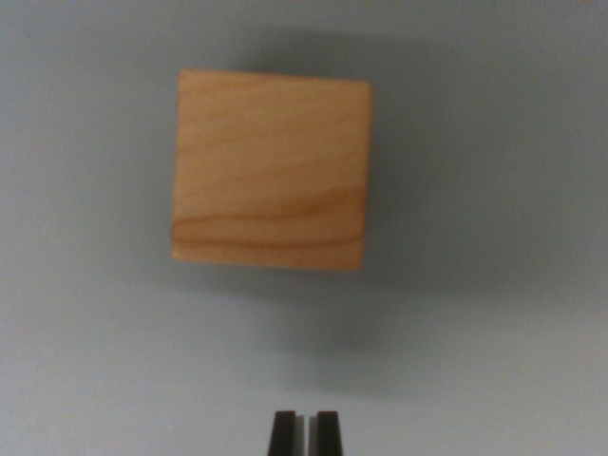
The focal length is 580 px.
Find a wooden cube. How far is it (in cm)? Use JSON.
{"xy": [273, 151], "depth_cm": 13.3}
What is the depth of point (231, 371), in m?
0.178
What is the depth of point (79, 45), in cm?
17.0
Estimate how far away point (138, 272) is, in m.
0.175
